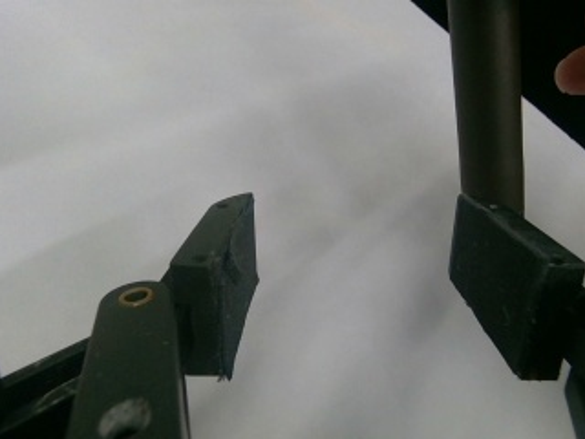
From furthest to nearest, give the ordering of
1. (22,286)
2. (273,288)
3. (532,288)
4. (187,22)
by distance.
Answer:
(187,22) > (273,288) > (22,286) > (532,288)

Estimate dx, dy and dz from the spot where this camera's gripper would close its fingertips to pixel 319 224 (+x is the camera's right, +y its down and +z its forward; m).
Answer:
(-0.003, 0.000, 0.079)

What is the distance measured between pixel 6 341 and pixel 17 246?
0.032 meters

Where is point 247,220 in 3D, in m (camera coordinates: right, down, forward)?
(-0.011, 0.000, 0.102)

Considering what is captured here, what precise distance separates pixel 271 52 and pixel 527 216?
0.198 metres

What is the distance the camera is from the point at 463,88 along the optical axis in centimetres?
9.4

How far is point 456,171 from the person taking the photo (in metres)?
0.253

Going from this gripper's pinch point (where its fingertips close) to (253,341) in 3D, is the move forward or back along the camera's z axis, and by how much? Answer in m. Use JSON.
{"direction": "forward", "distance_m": 0.038}

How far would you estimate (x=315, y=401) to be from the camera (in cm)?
14.5

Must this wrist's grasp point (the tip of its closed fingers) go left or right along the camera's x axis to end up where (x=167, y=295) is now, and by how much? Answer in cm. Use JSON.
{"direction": "left", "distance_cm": 3.8}

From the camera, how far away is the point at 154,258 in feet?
0.497

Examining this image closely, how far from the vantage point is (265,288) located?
162mm

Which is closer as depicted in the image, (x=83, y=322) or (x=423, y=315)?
(x=83, y=322)

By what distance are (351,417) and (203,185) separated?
11.2 cm

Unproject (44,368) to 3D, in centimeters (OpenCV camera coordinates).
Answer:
(-3.9, 2.3, 6.4)

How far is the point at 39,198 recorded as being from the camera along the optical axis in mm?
148

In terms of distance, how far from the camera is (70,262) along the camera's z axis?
0.140 meters

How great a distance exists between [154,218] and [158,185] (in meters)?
0.016

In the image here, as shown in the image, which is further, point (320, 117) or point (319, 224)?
point (320, 117)

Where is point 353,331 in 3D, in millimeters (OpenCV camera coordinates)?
(26, 47, 166)

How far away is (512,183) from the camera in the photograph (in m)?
0.097

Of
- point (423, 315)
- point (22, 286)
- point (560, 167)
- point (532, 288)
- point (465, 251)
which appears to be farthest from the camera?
point (560, 167)

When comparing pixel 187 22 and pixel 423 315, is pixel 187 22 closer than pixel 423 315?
No

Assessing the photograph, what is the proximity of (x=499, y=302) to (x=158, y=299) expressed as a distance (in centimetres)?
6.8

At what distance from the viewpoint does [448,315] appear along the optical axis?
19.0 cm

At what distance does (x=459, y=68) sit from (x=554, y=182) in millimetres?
255

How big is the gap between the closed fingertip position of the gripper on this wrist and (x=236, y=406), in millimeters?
74
